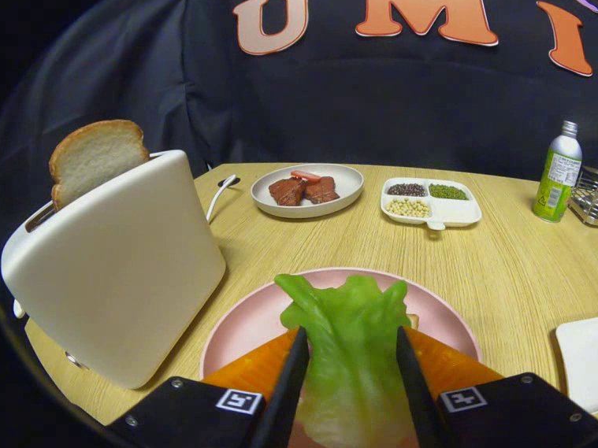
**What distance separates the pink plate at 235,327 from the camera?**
19.4 cm

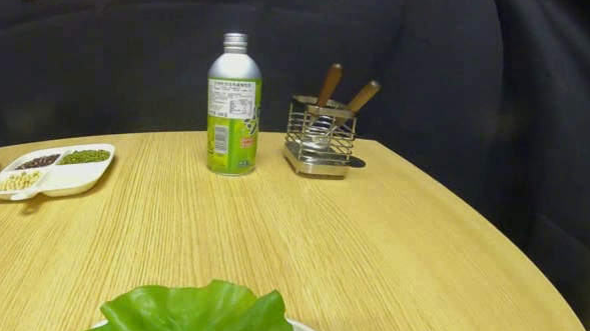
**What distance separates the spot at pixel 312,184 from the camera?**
43.2 cm

